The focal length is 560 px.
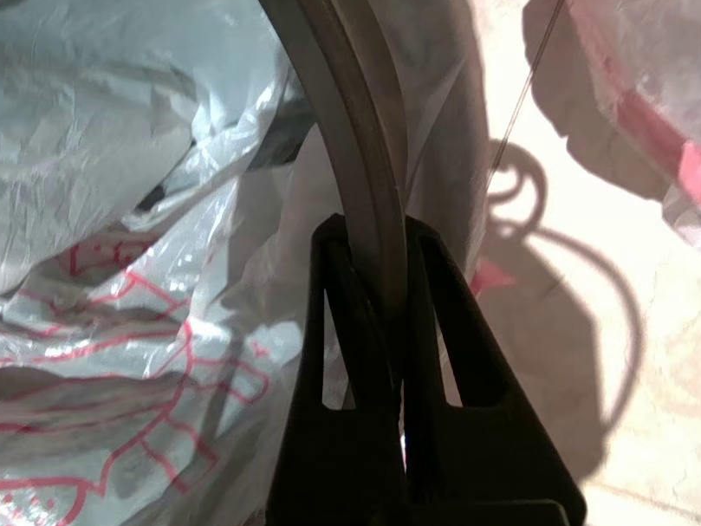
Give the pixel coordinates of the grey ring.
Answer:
(353, 116)

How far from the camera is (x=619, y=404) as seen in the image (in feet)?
1.423

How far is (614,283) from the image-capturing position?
402mm

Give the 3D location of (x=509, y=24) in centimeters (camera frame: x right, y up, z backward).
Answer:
(9.7, 14.8, -34.1)

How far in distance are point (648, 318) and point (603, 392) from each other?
6.8cm

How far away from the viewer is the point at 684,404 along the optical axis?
16.89 inches

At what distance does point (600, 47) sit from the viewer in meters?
0.245

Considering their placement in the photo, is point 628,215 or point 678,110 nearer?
point 678,110

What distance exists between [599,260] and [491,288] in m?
0.077

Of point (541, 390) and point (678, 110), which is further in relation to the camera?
point (541, 390)

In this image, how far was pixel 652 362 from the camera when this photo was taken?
0.420 m

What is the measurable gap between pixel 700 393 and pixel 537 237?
18.0 centimetres

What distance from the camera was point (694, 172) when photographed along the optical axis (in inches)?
7.33

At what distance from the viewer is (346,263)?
98 millimetres

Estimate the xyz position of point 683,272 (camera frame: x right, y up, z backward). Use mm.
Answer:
(234, -6, -395)

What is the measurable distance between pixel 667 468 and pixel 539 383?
0.131m

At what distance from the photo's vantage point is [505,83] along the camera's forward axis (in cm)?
35.9
